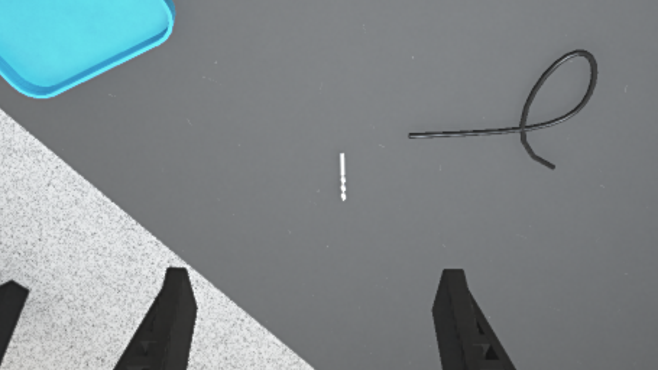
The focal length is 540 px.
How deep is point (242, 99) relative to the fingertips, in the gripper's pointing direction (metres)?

0.333 metres

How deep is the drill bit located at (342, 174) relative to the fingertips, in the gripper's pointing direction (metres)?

0.332 metres

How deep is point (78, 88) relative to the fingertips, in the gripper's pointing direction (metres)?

0.325 metres

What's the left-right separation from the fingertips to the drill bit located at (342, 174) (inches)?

Right: 1.3 inches

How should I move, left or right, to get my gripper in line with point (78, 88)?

Left

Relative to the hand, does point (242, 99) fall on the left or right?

Left

